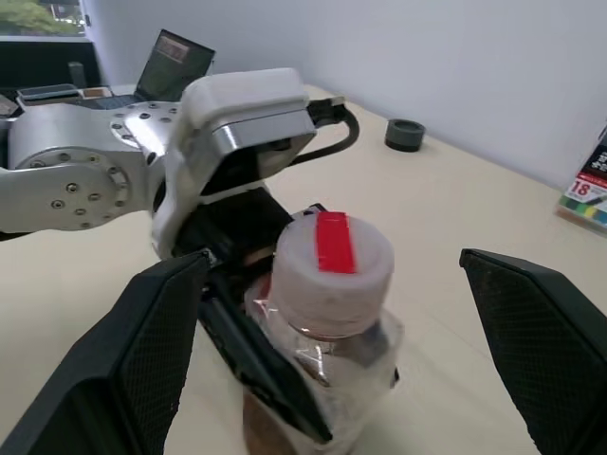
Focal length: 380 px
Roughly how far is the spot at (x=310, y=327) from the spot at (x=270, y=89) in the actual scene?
Around 8.4 centimetres.
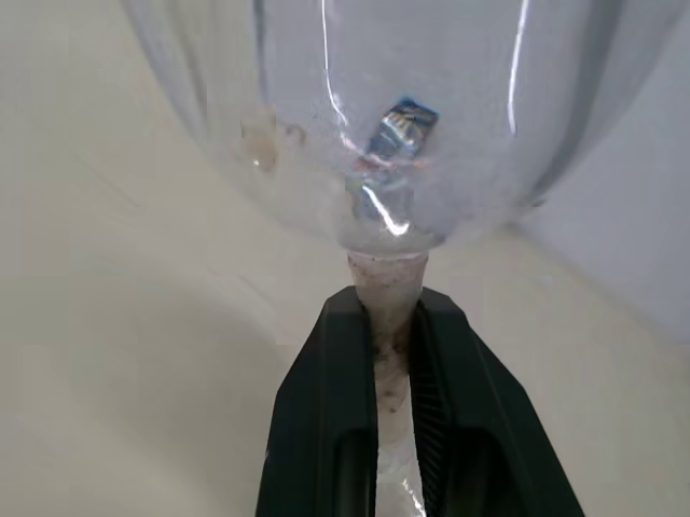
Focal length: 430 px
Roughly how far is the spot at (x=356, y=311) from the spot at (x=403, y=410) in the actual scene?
Around 3.2 centimetres.
